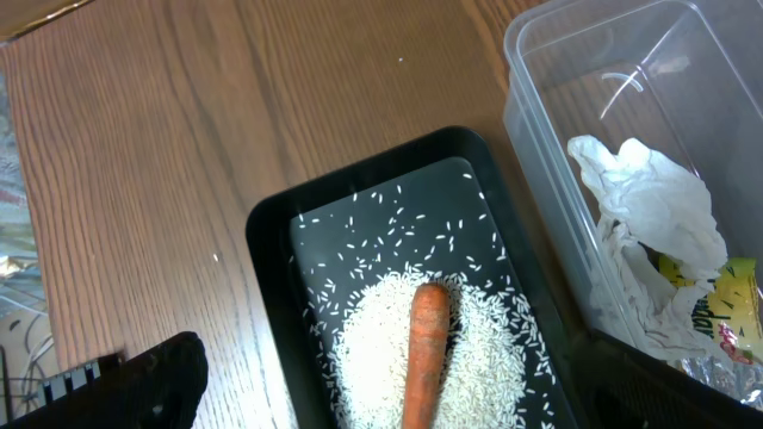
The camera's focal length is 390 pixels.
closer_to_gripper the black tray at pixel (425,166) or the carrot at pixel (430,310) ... the carrot
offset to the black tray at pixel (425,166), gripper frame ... right: 0.033 m; down: 0.029 m; forward: 0.225 m
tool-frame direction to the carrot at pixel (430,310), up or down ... down
